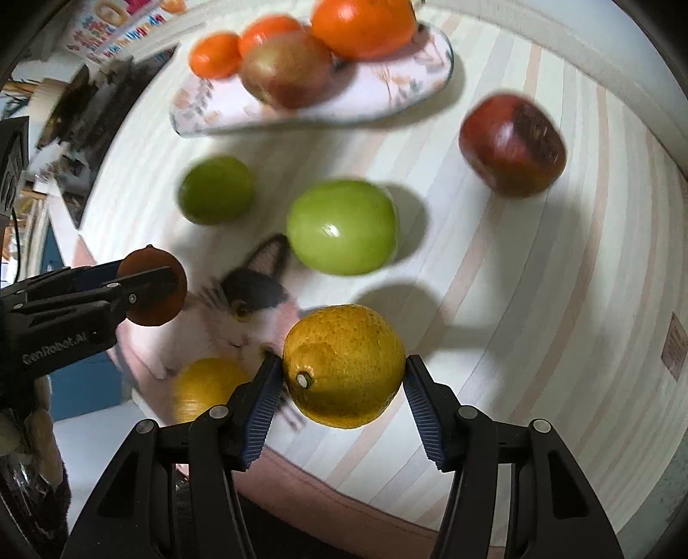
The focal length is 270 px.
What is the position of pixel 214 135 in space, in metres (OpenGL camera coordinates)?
(-0.121, 0.149, -0.200)

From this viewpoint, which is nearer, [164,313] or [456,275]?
[164,313]

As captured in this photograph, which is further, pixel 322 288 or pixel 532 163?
pixel 322 288

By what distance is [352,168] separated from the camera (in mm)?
165

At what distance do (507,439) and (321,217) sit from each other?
113mm

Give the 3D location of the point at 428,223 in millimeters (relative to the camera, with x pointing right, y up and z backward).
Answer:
(52, 42, -152)

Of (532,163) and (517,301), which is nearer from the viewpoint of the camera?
(532,163)

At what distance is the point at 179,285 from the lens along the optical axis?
4.88 inches

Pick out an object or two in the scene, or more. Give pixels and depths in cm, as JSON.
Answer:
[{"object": "red apple", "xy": [511, 143], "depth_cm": 9.7}, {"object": "green apple", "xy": [341, 226], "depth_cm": 11.3}, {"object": "lemon", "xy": [344, 366], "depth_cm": 9.4}]

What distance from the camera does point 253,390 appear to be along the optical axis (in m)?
0.084

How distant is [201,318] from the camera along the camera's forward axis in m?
0.191

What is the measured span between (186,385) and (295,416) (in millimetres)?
77

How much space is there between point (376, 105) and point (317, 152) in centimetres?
5.5

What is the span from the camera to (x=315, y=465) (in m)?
0.164

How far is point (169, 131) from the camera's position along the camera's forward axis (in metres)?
0.223

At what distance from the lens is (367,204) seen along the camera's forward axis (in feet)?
0.359

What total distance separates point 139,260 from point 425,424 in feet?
0.489

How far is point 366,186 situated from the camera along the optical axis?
115 millimetres
